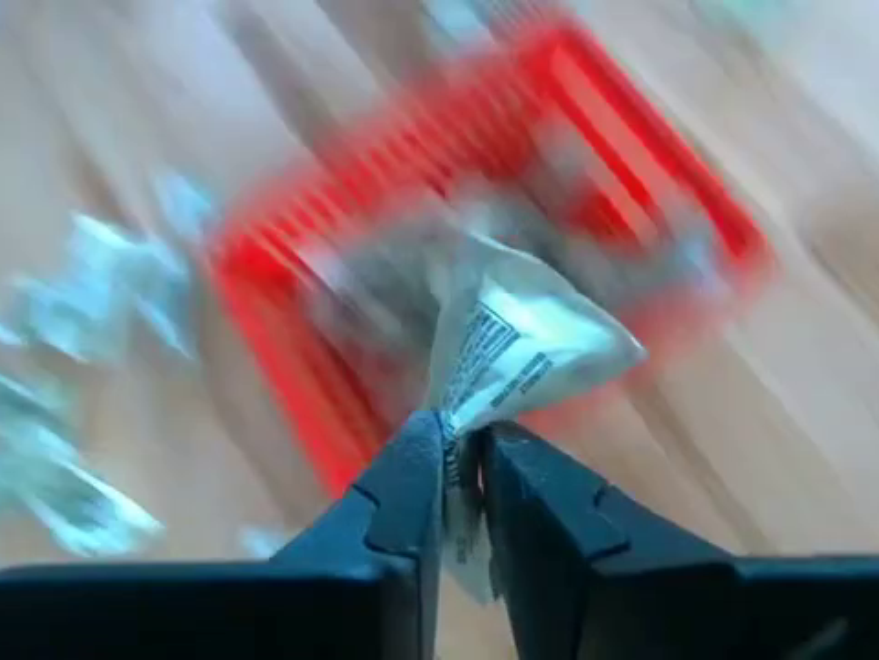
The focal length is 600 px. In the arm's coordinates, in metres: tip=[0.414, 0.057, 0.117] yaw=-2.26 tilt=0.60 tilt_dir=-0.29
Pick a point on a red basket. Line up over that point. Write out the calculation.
Red basket: pixel (365, 248)
Spot straight below the gripper: (520, 439)
Gap right in the picture ≈ -0.056 m
Gap up in the picture ≈ 0.072 m
Picture right, in the arm's axes = (cos(yaw), sin(yaw)) = (cos(-2.26), sin(-2.26)) = (-0.636, -0.772)
Picture up, in the arm's axes = (-sin(yaw), cos(yaw)) = (0.772, -0.636)
Move = gap right · picture right + gap up · picture up = -0.056 · (-0.636, -0.772) + 0.072 · (0.772, -0.636) = (0.091, -0.003) m
New position = tip + move = (0.414, 0.057) + (0.091, -0.003) = (0.505, 0.054) m
Length of the move = √(0.091² + (-0.003)²) = 0.091 m
Lined up to begin with (within 0.02 m)? 0.091 ≥ 0.02, so no
